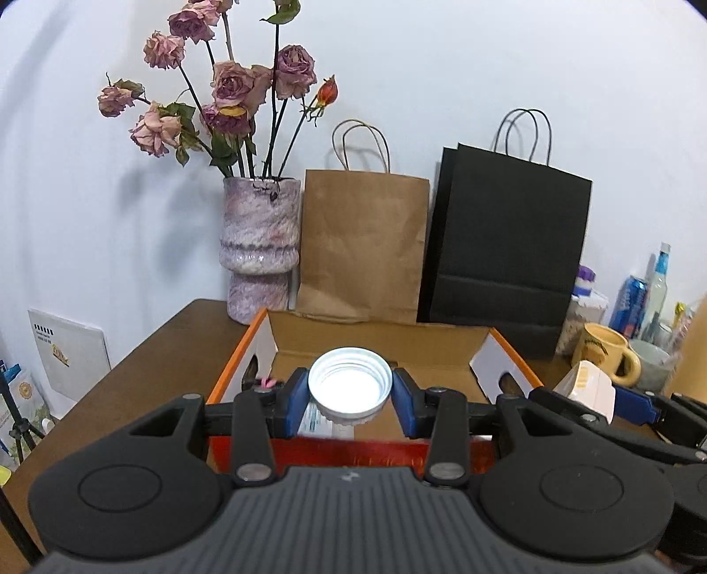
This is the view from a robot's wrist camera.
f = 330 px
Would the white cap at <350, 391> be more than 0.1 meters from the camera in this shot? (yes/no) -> yes
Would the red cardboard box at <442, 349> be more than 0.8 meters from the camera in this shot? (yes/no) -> no
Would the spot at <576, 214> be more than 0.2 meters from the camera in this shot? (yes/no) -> yes
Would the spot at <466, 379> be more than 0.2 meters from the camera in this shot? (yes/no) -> yes
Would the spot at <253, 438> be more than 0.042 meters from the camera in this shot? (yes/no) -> yes
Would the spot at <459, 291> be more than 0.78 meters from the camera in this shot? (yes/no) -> no
